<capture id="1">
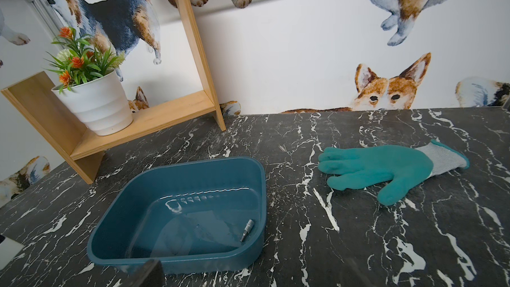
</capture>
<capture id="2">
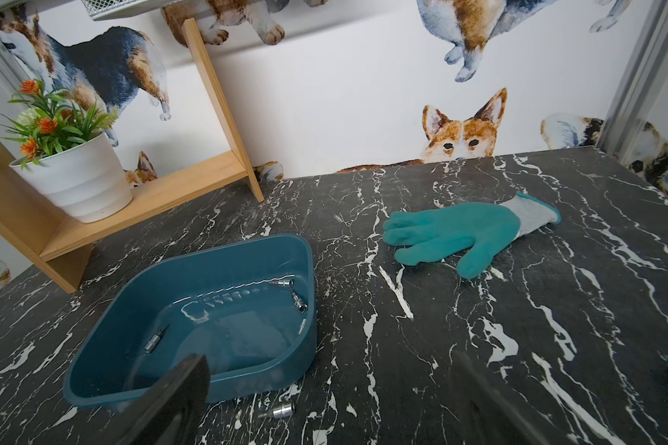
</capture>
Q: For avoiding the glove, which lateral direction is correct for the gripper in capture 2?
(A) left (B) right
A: (A) left
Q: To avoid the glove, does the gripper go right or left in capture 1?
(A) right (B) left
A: (B) left
